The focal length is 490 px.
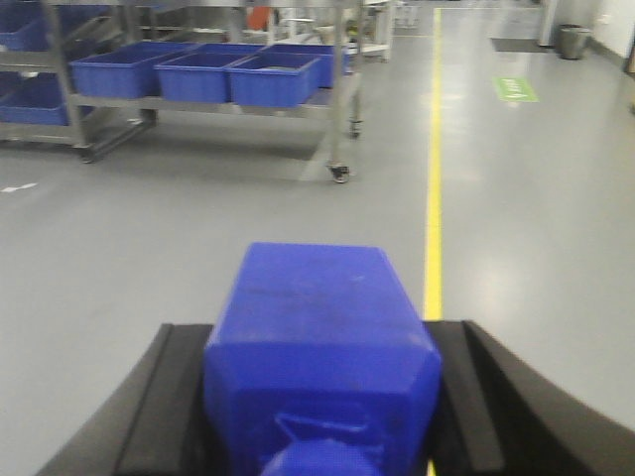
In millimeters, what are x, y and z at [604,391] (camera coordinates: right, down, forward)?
(775, 462, 1338)

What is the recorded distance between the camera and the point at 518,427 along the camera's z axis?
0.08 m

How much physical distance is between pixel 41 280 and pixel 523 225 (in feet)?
6.32

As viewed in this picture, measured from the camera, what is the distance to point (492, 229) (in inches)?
81.98

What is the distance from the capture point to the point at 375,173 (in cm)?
259.3

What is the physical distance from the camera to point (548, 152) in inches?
109.72

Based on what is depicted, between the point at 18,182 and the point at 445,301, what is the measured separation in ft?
7.27

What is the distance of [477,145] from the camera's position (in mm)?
2914

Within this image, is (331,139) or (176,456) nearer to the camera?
(176,456)

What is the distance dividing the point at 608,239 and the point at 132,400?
225.8 centimetres

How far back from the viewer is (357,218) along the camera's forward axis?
2181 mm

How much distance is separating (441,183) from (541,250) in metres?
0.67

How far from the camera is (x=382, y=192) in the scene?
2.40 meters

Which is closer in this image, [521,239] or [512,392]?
[512,392]

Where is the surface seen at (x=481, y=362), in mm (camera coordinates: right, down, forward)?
(31, 27, 95)

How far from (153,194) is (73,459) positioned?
2494 mm

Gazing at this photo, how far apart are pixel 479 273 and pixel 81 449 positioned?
1860 mm

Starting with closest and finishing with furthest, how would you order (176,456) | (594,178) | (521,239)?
(176,456) < (521,239) < (594,178)

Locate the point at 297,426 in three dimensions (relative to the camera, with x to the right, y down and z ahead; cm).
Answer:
(-0.3, 3.3, 8.0)

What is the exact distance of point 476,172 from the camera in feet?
8.48

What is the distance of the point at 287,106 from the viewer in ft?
7.54

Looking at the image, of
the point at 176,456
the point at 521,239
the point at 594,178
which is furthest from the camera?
the point at 594,178

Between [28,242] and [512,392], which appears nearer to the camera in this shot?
[512,392]
